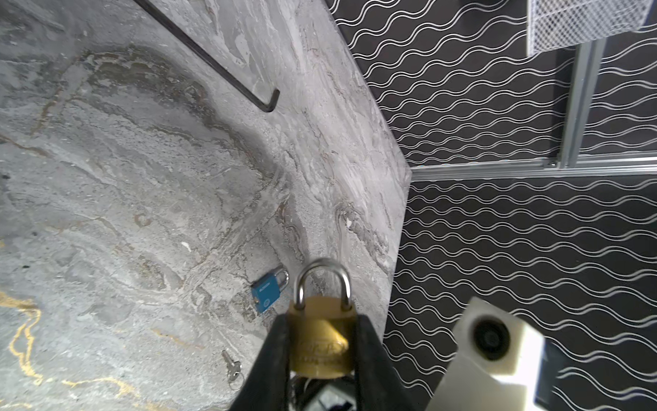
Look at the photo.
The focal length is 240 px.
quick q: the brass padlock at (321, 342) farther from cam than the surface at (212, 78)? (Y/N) N
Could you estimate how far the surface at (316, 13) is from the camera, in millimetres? It's about 430 mm away.
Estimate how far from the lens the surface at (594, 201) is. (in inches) Maybe 23.5 in.
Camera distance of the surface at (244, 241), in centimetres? Approximately 32.8 cm.
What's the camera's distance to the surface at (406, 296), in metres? 0.740 m, roughly.
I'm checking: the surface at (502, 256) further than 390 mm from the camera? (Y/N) Y
